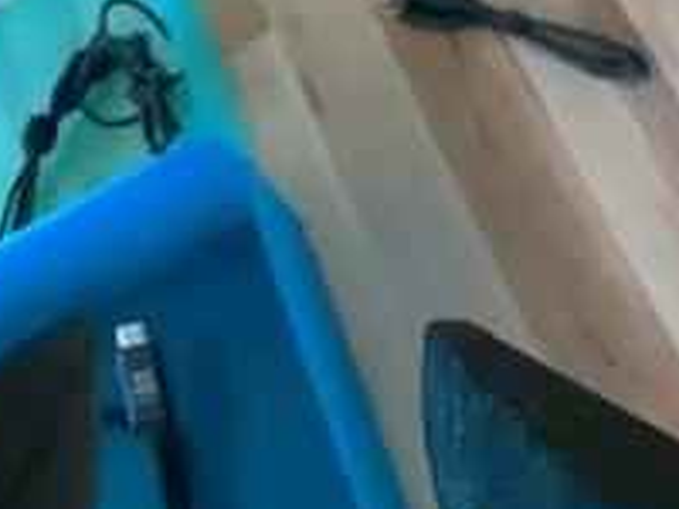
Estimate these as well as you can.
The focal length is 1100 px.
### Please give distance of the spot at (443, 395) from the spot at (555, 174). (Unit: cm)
35.6

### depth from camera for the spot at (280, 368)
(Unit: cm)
47.5

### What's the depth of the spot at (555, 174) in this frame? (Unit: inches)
17.6

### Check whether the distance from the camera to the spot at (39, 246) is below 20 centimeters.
No

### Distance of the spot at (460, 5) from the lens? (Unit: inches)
18.4

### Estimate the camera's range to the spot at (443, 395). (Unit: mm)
102

